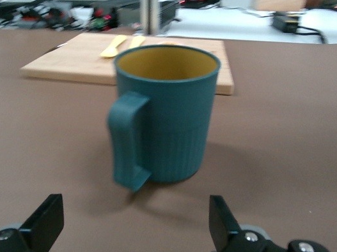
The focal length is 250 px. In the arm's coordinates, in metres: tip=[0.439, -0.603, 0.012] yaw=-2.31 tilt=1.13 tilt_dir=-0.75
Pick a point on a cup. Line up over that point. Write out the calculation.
Cup: pixel (162, 113)
Going straight down, the gripper lands at: (136, 229)
Gap right in the picture ~ 0.018 m
Gap up in the picture ~ 0.038 m
Picture right, in the arm's axes = (cos(yaw), sin(yaw)) = (cos(-2.31), sin(-2.31)) = (-0.674, -0.739)
Picture up, in the arm's axes = (-sin(yaw), cos(yaw)) = (0.739, -0.674)
Move = gap right * picture right + gap up * picture up = 0.018 * (-0.674, -0.739) + 0.038 * (0.739, -0.674) = (0.016, -0.039) m
Goal = tip + move = (0.439, -0.603) + (0.016, -0.039) = (0.455, -0.642) m
Length of the move = sqrt(0.016**2 + (-0.039)**2) = 0.042 m
Lined up to begin with (within 0.02 m)? 0.042 >= 0.02, so no
